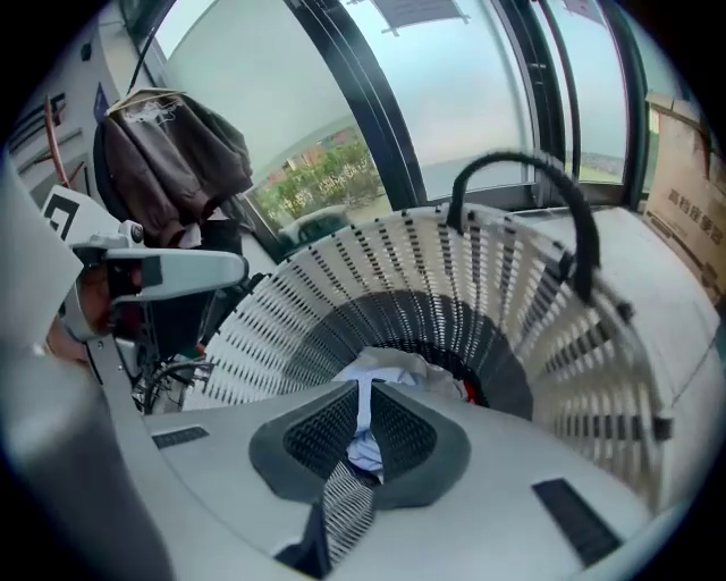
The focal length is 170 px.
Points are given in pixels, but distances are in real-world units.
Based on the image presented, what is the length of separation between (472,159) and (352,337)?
0.917 meters

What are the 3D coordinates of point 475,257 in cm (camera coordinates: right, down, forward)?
(10.7, -3.8, 14.5)

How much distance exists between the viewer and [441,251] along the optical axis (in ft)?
0.581

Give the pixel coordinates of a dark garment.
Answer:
[170, 148]

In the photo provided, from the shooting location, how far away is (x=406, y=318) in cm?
33.1

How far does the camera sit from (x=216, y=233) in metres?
0.668

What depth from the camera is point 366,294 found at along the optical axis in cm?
32.1

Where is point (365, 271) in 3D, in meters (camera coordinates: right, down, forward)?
(0.004, -0.041, 0.281)

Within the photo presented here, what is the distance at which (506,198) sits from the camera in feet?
2.110

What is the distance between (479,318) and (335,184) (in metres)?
0.948

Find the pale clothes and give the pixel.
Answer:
(391, 365)

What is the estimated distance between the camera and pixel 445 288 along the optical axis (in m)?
0.217

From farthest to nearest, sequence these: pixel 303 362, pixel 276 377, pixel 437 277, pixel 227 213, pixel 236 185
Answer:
pixel 227 213 → pixel 236 185 → pixel 303 362 → pixel 276 377 → pixel 437 277

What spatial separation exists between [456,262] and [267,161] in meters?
1.100

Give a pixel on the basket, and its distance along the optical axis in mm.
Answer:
[340,283], 310 mm

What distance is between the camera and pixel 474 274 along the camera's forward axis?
159 millimetres

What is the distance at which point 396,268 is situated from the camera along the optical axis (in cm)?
24.6

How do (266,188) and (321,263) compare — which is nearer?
(321,263)

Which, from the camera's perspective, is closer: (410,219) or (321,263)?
(410,219)

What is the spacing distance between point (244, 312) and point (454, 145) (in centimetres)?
96.7
